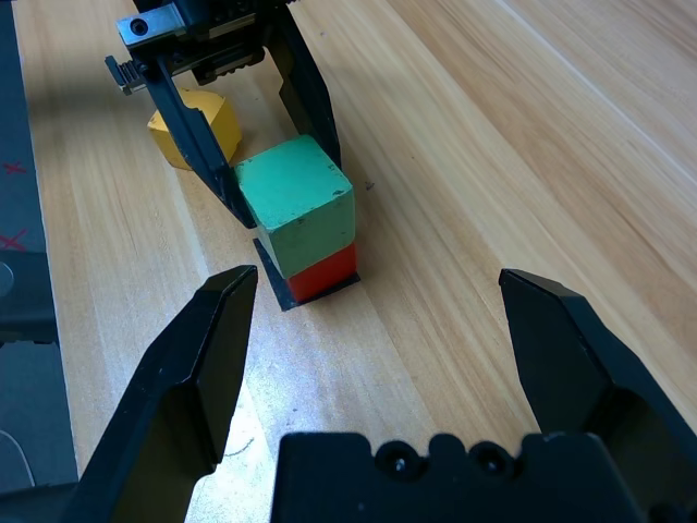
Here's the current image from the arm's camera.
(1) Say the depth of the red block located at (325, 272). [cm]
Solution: Approximately 23.8 centimetres.
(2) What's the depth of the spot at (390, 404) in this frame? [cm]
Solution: It's 21.9 centimetres away.
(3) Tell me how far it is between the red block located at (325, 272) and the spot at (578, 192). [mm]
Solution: I'd say 174 millimetres.
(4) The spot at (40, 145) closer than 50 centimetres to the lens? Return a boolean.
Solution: true
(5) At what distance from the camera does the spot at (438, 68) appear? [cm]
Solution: Depth: 34.4 centimetres.
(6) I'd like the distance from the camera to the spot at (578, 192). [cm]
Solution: Its depth is about 27.7 centimetres.
